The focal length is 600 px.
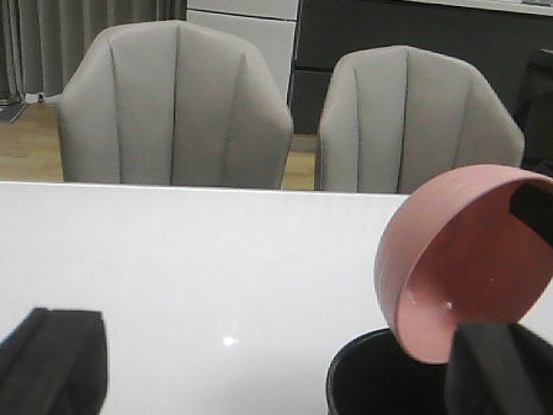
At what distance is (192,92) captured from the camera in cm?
130.2

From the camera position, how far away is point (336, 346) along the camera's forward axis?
1.890 feet

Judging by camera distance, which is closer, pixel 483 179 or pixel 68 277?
pixel 483 179

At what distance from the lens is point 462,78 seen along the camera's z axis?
1.37m

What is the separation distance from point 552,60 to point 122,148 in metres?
1.65

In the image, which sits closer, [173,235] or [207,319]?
[207,319]

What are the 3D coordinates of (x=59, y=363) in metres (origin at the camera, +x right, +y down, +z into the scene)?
(-0.030, 0.022, 0.085)

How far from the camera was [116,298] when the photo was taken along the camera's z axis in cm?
61.4

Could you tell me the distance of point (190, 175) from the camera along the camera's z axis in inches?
52.48

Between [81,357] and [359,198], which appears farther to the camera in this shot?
[359,198]

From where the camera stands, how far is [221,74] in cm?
129.3

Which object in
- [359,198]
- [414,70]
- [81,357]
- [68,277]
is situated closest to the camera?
[81,357]

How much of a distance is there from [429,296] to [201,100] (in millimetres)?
973

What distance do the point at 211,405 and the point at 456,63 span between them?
1130mm

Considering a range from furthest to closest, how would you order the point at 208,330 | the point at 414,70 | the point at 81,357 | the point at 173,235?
the point at 414,70 > the point at 173,235 > the point at 208,330 > the point at 81,357

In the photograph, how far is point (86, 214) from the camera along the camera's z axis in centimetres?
77.9

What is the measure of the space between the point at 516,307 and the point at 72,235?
0.52 meters

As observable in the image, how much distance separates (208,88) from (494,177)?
40.30 inches

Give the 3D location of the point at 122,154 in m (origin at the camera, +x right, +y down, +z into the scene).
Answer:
(-0.322, -0.111, 1.271)

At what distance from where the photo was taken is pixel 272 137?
1.26 m

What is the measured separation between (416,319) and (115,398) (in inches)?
9.91

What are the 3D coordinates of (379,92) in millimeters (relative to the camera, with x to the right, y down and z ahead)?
(231, -256, 1353)

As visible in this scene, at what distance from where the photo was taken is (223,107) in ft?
4.26
